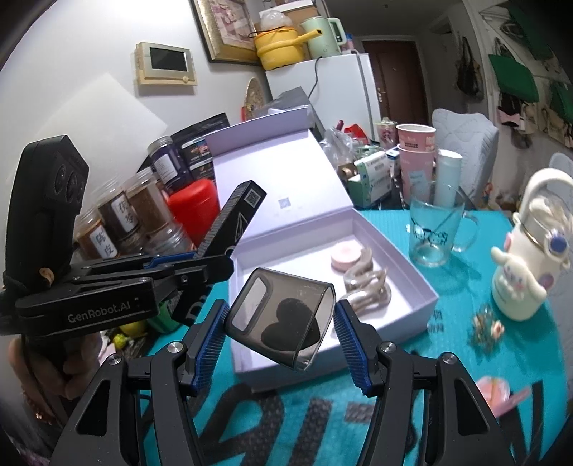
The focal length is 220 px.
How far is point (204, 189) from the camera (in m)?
0.37
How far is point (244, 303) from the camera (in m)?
0.11
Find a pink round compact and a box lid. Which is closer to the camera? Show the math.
Pink round compact: pixel (345, 254), depth: about 32.5 cm
Box lid: pixel (273, 151), depth: about 42.6 cm
Depths: 32.5 < 42.6
Answer: pink round compact
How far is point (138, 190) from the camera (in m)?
0.29
